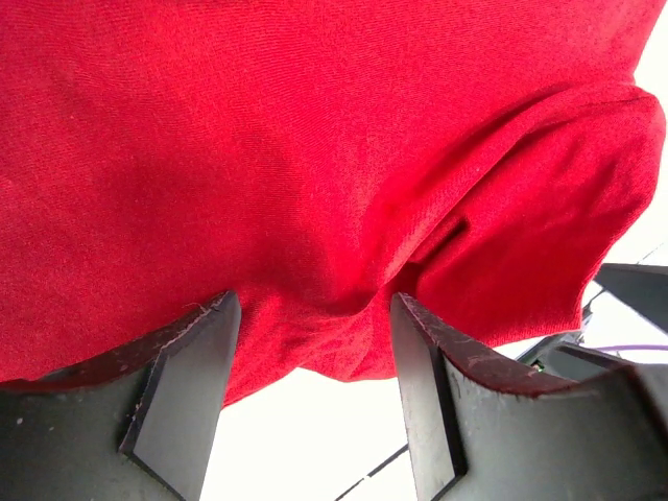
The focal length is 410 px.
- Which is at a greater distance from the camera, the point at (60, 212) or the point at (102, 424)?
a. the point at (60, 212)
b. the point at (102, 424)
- a
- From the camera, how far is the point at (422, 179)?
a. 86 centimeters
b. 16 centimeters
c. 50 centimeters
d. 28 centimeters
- b
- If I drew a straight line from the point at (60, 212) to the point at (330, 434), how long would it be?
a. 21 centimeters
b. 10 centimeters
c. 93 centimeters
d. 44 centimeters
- a
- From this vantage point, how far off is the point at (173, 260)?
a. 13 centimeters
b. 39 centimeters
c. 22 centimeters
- a
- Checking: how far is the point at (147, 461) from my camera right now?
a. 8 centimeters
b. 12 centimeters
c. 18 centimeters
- a
